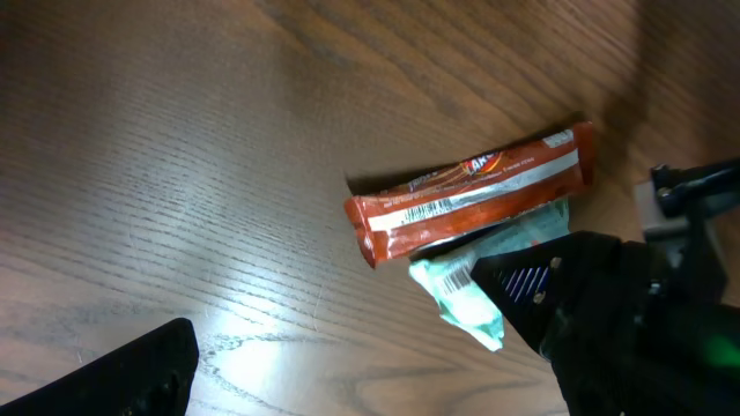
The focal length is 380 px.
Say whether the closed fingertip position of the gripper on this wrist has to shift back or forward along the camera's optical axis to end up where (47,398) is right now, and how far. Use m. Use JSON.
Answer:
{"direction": "back", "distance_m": 0.036}

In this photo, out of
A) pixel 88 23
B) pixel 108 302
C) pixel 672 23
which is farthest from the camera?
pixel 672 23

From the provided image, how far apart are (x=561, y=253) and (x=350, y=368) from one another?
0.600 feet

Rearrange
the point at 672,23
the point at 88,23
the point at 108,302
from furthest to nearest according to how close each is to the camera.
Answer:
the point at 672,23 → the point at 108,302 → the point at 88,23

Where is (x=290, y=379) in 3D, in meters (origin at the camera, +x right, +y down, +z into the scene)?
(-0.063, 0.130, 0.284)

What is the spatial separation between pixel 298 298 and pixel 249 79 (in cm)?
14.7

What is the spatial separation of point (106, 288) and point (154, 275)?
29 millimetres

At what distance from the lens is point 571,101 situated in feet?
0.856

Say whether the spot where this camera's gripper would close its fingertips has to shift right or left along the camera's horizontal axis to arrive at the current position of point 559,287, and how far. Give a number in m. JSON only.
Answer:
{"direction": "right", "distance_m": 0.092}

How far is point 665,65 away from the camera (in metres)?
0.268

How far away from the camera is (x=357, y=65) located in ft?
0.733

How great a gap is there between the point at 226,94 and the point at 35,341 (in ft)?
0.649

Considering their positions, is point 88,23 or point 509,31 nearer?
point 88,23

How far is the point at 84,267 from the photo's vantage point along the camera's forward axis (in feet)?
0.742

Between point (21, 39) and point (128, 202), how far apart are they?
0.093m

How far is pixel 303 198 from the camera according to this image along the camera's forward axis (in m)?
0.242

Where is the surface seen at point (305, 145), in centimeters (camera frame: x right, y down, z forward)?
(-4.1, -3.9, 23.2)

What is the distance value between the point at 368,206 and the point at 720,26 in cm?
28.6

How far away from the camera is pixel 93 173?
0.693 ft

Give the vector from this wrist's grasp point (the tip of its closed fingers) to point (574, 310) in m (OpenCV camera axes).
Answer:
(0.093, 0.013, 0.075)

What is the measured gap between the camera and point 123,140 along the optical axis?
209 millimetres

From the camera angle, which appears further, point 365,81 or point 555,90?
point 555,90

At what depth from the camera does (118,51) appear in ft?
0.641

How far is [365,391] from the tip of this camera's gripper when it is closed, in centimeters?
23.7

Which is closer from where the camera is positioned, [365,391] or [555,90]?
[555,90]

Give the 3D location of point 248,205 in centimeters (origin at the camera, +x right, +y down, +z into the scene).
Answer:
(-7.9, -0.2, 23.6)

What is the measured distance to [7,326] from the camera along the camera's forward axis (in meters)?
0.227
